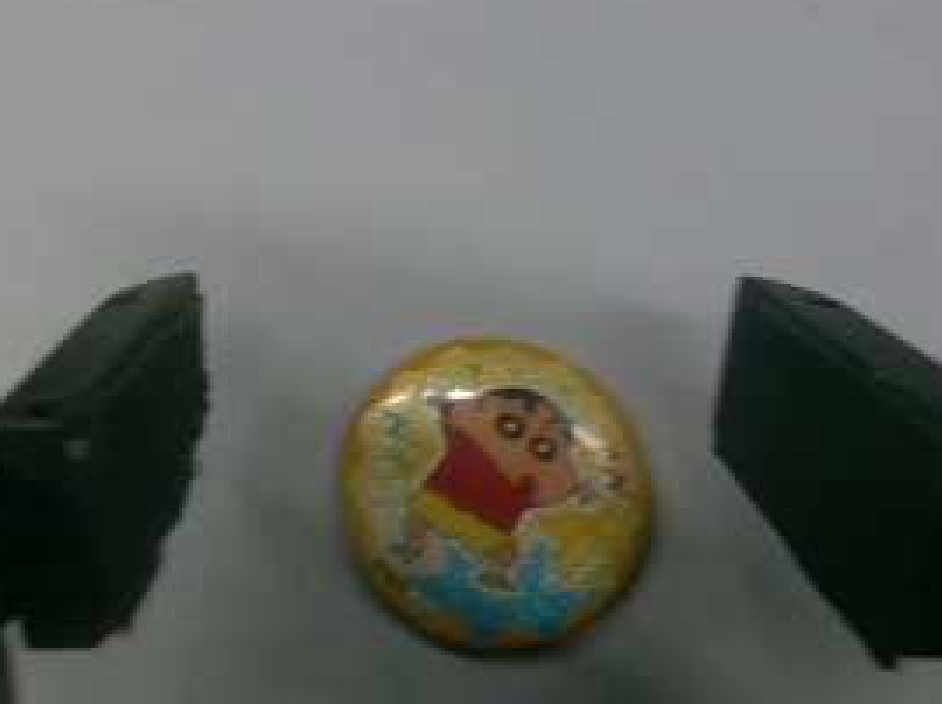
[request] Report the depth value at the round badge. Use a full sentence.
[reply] From the viewpoint of this photo, the round badge is 10.8 cm away.
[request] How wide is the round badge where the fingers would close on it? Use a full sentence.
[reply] Measured across, the round badge comes to 4.5 cm.
